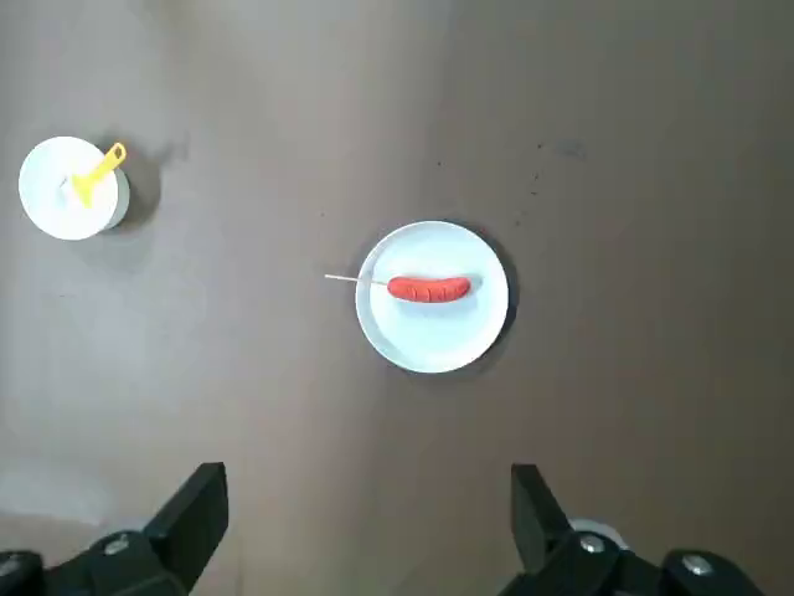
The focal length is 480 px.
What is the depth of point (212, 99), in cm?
58.4
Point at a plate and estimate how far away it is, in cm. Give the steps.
Location: (432, 325)
Opposite edges: (358, 321), (506, 272)
Span in pixels = √((506 - 358)² + (321 - 272)²) = 156 px
True span ≈ 18.8 cm
Depth = focal length · true span / span in pixels = 480 · 18.8 / 156 = 57.8 cm
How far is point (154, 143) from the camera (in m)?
0.592
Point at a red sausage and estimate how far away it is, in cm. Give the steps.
Location: (429, 289)
Opposite edges: (387, 289), (469, 289)
Span in pixels = 469 - 387 = 82 px
True span ≈ 9.7 cm
Depth = focal length · true span / span in pixels = 480 · 9.7 / 82 = 56.8 cm
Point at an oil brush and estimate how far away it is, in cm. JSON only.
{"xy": [99, 175], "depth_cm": 55.7}
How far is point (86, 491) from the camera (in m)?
0.644
